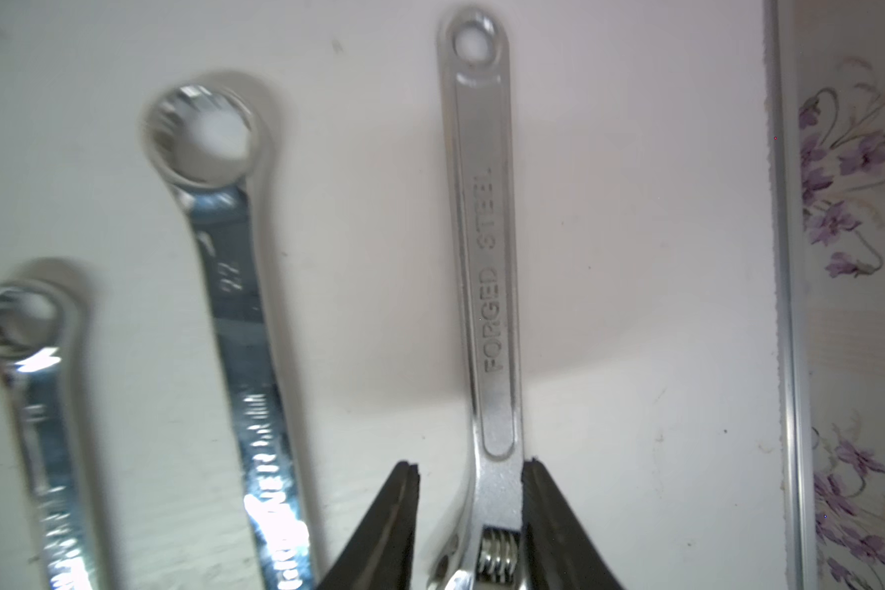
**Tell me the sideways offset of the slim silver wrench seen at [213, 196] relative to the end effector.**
Left 0.080 m.

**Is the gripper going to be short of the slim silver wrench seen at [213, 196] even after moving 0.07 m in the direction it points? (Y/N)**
N.

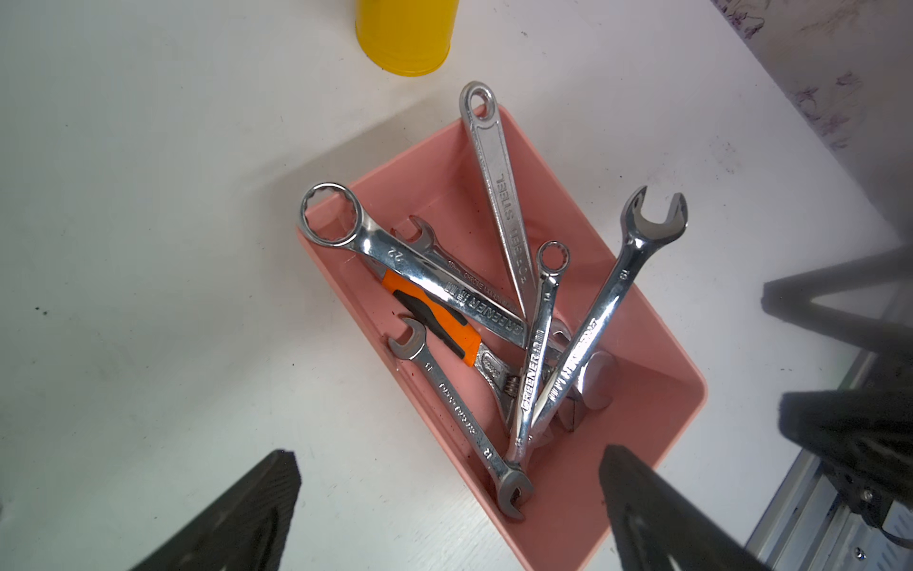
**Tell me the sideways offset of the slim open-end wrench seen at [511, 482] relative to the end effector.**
Right 0.042 m.

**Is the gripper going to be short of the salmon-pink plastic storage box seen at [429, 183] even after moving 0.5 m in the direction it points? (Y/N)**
N.

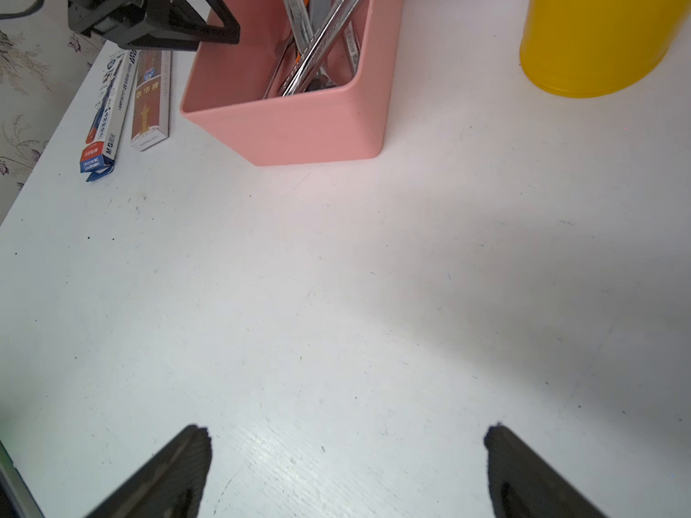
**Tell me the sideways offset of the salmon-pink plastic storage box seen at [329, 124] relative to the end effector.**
Left 0.008 m.

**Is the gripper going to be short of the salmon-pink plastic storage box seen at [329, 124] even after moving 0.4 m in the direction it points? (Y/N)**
N.

